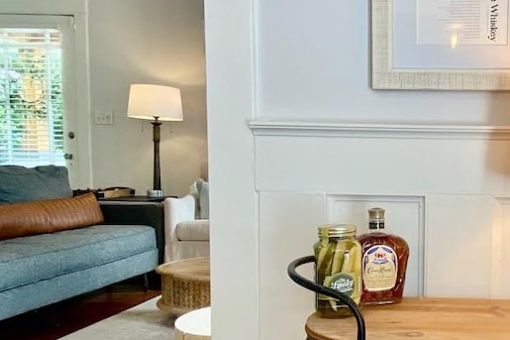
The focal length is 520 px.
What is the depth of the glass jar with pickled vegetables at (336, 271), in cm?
102.1
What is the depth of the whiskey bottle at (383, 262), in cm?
109.0
